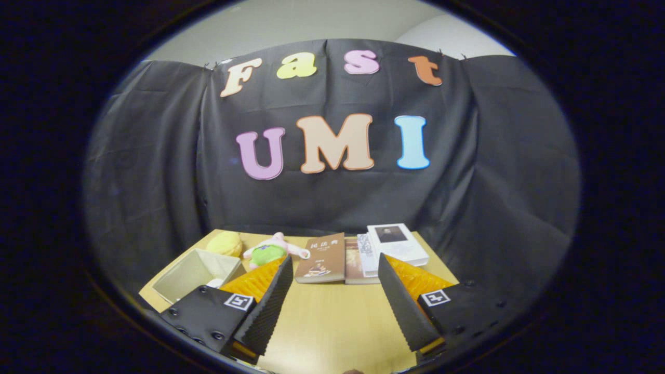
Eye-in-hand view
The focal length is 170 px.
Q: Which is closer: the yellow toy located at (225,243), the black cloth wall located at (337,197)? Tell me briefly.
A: The yellow toy is closest.
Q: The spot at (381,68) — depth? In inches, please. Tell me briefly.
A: About 26.4 in from the camera.
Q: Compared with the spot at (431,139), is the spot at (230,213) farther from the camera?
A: Yes
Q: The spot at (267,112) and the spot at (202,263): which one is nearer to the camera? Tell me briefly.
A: The spot at (202,263) is closest.
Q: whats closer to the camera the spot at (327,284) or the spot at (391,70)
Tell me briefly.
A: Closer: the spot at (327,284)
